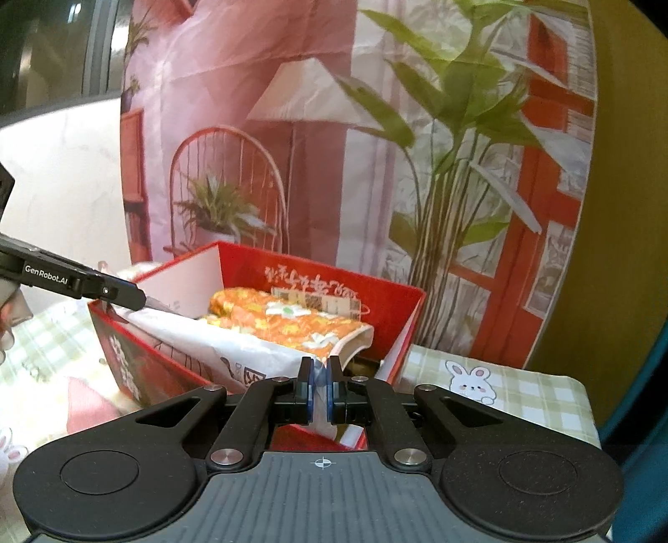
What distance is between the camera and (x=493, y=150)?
364 mm

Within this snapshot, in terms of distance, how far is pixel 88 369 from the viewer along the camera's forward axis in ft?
1.127

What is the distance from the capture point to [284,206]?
593 millimetres

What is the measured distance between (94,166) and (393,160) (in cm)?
110.4

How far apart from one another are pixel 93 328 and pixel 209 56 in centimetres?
62.6

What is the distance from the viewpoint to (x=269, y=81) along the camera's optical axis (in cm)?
49.2

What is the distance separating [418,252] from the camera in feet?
1.607

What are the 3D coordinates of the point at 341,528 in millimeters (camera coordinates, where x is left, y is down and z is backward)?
(-3, 37, -39)

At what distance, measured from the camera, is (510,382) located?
38.8cm

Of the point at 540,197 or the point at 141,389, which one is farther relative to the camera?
the point at 540,197

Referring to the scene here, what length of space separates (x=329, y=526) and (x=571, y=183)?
0.487 meters

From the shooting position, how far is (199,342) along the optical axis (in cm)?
18.2

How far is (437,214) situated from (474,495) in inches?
18.02

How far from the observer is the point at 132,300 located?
0.768ft

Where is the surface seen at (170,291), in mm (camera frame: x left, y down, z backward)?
(196, -1, -373)

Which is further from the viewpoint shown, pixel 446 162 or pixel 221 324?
pixel 446 162

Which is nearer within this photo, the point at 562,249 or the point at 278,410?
the point at 278,410

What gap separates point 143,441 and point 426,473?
0.061m

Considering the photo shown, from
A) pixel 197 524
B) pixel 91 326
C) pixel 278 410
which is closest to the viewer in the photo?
pixel 197 524

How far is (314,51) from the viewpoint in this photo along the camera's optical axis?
1.397 feet

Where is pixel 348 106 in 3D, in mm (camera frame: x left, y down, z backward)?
(-45, -305, -446)

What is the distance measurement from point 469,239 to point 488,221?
1.69 inches

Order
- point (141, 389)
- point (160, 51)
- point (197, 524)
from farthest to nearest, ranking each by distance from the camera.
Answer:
point (160, 51) → point (141, 389) → point (197, 524)
